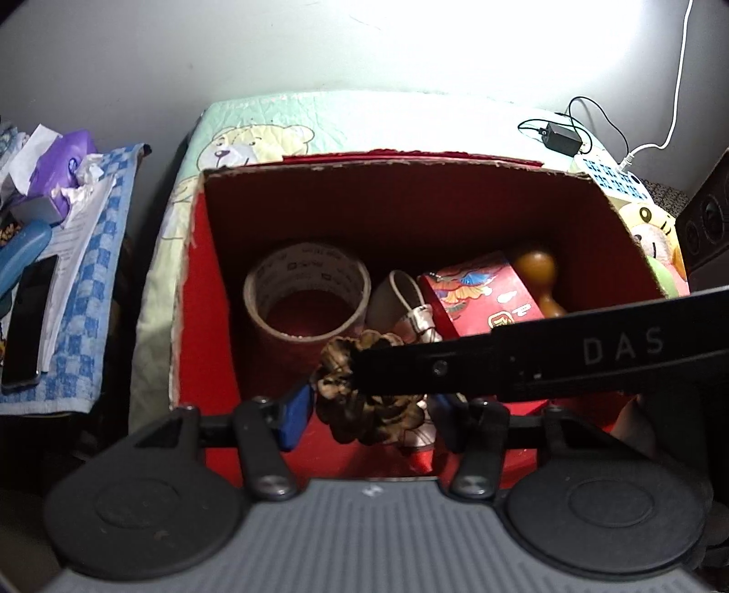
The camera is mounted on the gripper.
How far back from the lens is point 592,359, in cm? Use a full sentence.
The camera sees point 592,359 at a depth of 6.3cm.
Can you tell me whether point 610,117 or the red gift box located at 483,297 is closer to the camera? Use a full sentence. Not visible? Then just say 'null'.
Between point 610,117 and the red gift box located at 483,297, the lens is nearest to the red gift box located at 483,297.
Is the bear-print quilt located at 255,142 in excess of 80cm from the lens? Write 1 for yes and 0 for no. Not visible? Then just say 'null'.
0
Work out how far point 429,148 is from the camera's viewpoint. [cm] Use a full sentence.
The distance between the lens and point 429,148 is 43.5cm.
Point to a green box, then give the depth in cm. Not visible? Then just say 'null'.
null
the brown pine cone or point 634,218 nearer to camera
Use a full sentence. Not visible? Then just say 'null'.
When the brown pine cone and point 634,218 are compared by distance to the camera, the closer is the brown pine cone.
